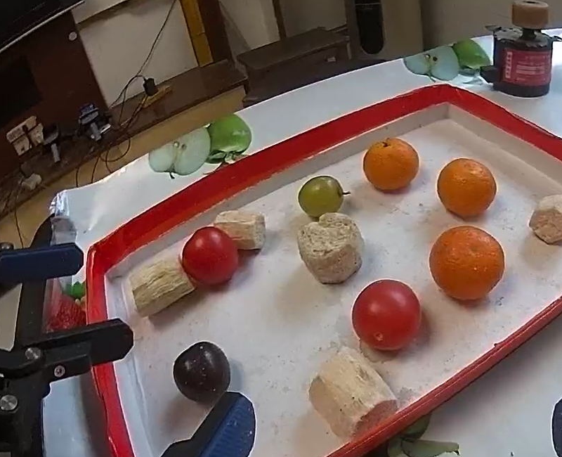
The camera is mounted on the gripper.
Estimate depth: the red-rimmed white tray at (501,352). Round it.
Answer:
About 15 centimeters
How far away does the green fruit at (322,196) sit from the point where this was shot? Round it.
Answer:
About 26 centimeters
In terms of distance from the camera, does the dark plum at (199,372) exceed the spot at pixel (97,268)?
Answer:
No
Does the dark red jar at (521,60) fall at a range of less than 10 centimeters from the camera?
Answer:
No
